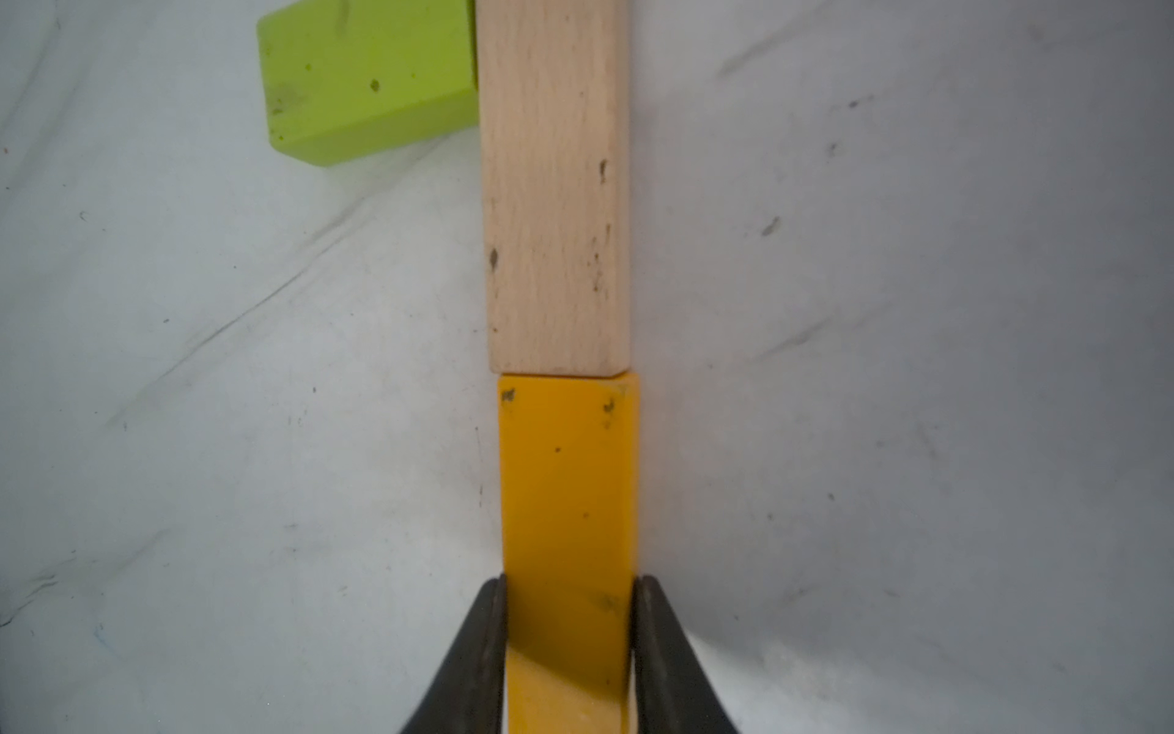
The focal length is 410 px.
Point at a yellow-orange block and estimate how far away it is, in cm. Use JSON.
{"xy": [568, 421], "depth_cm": 8.1}
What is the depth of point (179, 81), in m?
0.128
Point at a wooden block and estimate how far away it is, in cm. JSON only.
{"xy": [552, 47], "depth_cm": 7.6}
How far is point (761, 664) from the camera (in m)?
0.091
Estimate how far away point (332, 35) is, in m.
0.092
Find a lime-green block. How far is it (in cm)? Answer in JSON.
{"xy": [369, 67], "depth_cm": 9.0}
